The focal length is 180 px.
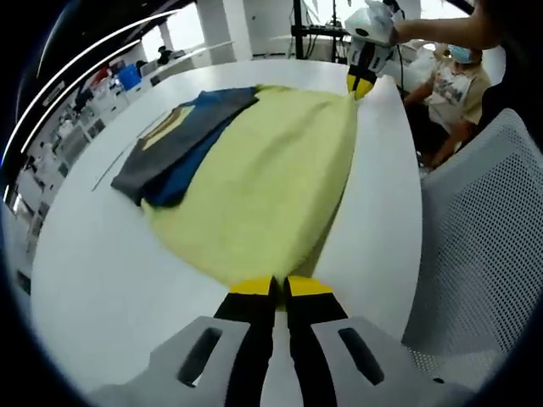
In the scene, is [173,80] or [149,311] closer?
[149,311]

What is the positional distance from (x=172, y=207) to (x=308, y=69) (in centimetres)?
50.3

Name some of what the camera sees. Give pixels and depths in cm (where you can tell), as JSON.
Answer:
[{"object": "soft pale-yellow fabric garment", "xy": [263, 178], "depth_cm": 19.5}, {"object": "white round table", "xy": [93, 263]}, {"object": "dark grey-and-blue folded garment", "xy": [183, 140], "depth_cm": 25.6}]

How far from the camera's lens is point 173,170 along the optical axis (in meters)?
0.212

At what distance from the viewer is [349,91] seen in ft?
0.911

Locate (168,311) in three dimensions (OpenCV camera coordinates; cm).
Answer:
(-10.4, 10.5, 11.9)

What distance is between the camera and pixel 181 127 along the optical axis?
11.22 inches

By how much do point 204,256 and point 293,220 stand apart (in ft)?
0.288

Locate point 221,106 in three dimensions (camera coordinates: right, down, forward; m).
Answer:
(-0.116, -0.184, 0.310)

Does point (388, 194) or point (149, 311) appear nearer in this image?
point (149, 311)

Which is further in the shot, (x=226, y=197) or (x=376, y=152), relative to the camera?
(x=376, y=152)

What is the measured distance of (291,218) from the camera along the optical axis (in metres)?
0.160

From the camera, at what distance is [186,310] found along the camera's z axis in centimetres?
12.1

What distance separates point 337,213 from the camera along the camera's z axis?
0.165m

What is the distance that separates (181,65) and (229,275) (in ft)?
10.955

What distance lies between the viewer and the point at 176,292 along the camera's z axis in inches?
5.14

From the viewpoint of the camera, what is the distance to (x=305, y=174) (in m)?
0.188

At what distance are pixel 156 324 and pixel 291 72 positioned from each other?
586 millimetres
